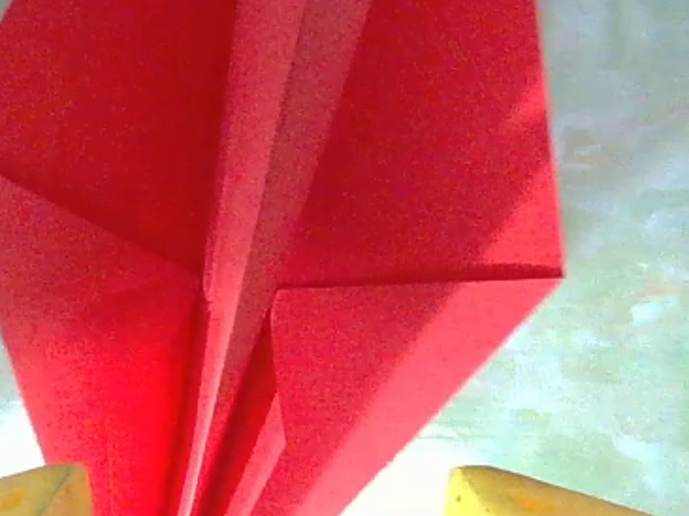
closest to cam between the spot at (x=0, y=366) and the paper plane near (x=258, y=151)? Answer: paper plane near (x=258, y=151)
Compared with the spot at (x=245, y=349), is the spot at (x=443, y=466) closer to the camera? Answer yes or no. Answer: no
I'd like the distance from the camera to the spot at (x=558, y=290). Measure in millimeters. No need to be exact. Answer: 170
Which is at less depth: the spot at (x=479, y=57) or the spot at (x=648, y=223)? Answer: spot at (x=479, y=57)
What's the depth to the spot at (x=155, y=193) (millimeters)? No need to be exact. Answer: 124
distance from the spot at (x=0, y=366) to the paper plane near (x=258, y=151) (millimeters)? No need to be exact. Answer: 73
Estimate the true distance between the spot at (x=245, y=349) and the spot at (x=155, y=193). Measure in millimeters. No need to be exact. Answer: 31
